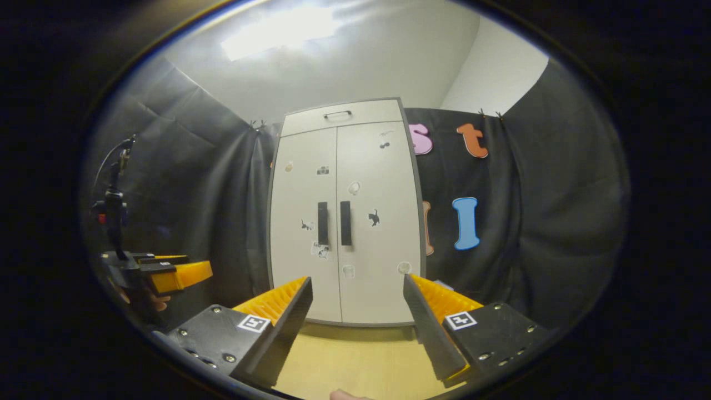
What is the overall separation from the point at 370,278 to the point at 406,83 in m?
2.35

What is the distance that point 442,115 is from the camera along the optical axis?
3.024 feet

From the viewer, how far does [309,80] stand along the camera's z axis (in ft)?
4.82

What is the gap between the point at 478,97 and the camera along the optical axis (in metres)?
1.14

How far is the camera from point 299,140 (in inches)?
24.89

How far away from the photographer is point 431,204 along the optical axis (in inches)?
33.60

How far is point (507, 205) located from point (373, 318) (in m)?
1.00

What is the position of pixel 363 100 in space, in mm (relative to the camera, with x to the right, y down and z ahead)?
(31, -510, 647)

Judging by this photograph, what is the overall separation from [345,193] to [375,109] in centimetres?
41.6

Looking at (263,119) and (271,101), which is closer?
(263,119)

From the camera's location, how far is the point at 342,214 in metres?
0.52

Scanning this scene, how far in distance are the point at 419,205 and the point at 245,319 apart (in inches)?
20.59

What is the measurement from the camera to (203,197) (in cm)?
62.6

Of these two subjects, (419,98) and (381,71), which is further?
(419,98)

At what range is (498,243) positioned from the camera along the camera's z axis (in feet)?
2.54

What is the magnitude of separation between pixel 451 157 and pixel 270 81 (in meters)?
2.01

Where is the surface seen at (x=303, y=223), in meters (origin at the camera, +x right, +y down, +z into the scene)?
(-0.173, 0.069, 0.552)

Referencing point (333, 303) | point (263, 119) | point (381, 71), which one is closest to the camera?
point (333, 303)

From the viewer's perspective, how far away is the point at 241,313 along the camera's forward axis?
0.07m

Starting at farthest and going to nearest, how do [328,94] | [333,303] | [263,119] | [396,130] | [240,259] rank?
[328,94] → [263,119] → [240,259] → [396,130] → [333,303]

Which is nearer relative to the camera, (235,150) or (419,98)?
(235,150)

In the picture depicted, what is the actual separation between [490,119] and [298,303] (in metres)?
1.51

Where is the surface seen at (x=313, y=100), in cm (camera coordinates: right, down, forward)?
(-53.2, -144.5, 178.6)
